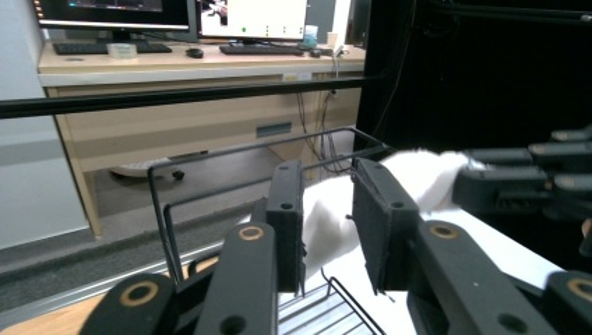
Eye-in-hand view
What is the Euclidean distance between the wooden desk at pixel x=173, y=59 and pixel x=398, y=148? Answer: 119 cm.
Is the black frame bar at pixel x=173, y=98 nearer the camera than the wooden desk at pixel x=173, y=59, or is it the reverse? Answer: The black frame bar.
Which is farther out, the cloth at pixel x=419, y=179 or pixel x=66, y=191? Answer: Pixel x=66, y=191.
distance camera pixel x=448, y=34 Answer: 134 cm.
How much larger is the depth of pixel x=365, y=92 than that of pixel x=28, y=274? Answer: 37 cm.
